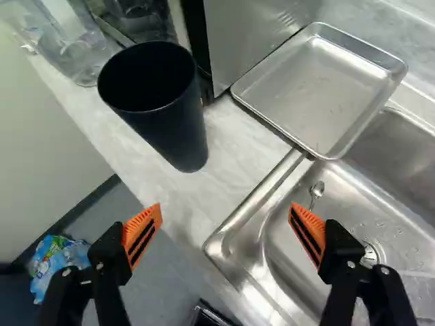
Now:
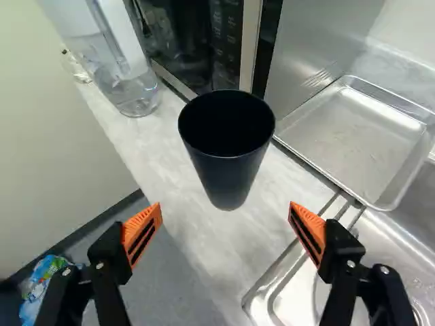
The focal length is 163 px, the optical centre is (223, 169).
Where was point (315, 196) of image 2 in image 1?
[272, 152]
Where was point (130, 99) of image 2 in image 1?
[82, 66]
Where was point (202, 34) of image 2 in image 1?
out of view
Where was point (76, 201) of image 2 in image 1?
[62, 183]
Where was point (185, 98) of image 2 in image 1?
hidden
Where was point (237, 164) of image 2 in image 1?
[160, 119]
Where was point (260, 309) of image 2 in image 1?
[218, 250]
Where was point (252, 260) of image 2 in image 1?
[212, 213]
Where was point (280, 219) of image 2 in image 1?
[238, 176]
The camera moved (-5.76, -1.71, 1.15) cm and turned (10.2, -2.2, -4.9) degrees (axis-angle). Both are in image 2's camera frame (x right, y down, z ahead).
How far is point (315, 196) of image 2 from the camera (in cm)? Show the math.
Match in image 1: (272, 152)
Lens distortion: small
Corrected for the turn = (272, 152) rotated by (-10.2, 2.2, 4.9) degrees = (279, 186)
Disparity in x = 279 − 315 = -36 px
Pixels from centre = 279 − 223 = 56 px
Depth = (focal length × move right − pixels from centre × move ahead) / disparity = (163 × (-5.76) − 56 × 1.15) / (-36) = (-938.88 − 64.4) / (-36) = -1003.28 / (-36) = 27.9 cm
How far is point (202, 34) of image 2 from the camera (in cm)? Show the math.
Match in image 1: out of view, so can't triangulate
Depth ≈ 22.2 cm
